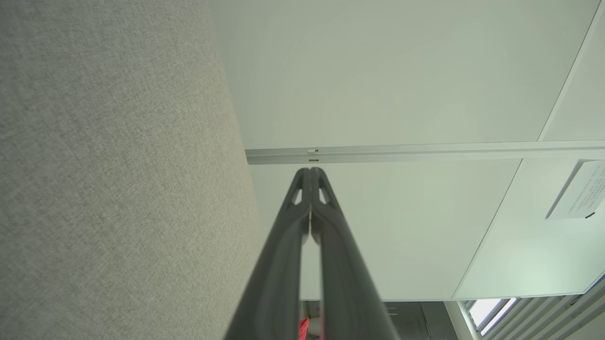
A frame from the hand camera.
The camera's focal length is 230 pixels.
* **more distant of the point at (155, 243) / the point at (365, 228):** The point at (365, 228)
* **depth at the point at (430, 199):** 858 mm
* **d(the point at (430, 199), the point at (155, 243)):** 907 mm
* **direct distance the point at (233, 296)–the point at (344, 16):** 656 mm
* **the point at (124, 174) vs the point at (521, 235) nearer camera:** The point at (124, 174)
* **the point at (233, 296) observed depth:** 343 mm
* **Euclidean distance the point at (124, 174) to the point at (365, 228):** 943 mm
